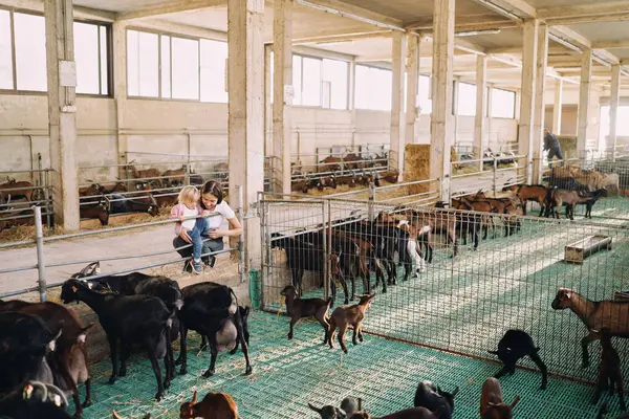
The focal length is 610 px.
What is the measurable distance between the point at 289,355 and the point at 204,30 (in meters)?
15.2

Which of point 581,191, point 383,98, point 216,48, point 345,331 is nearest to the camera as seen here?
point 345,331

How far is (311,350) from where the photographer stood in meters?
6.32

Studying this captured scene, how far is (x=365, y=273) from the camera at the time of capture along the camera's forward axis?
802cm

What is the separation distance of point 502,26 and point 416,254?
11493mm

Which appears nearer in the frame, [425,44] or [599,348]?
[599,348]

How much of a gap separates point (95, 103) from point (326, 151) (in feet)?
36.2

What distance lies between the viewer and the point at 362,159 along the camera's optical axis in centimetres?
2312

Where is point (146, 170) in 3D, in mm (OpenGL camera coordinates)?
(-4470, 1044, -16281)

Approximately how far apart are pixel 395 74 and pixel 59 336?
15.8 m

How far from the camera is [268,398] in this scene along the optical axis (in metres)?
5.21

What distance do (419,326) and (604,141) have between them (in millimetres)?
47475

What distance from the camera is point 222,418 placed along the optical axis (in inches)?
169

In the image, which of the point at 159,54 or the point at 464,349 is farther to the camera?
the point at 159,54

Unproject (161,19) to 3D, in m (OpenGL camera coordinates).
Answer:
(-4.38, 5.46, -17.58)

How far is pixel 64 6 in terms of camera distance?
9820mm

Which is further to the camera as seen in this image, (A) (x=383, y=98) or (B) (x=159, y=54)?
(A) (x=383, y=98)

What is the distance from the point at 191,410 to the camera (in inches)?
172

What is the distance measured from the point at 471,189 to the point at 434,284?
8.16 metres

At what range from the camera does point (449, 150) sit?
1373cm

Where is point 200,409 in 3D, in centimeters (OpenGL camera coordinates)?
(-81, -143, -438)

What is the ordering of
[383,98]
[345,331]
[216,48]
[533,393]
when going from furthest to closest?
1. [383,98]
2. [216,48]
3. [345,331]
4. [533,393]

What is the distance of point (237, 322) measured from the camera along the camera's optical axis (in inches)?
230
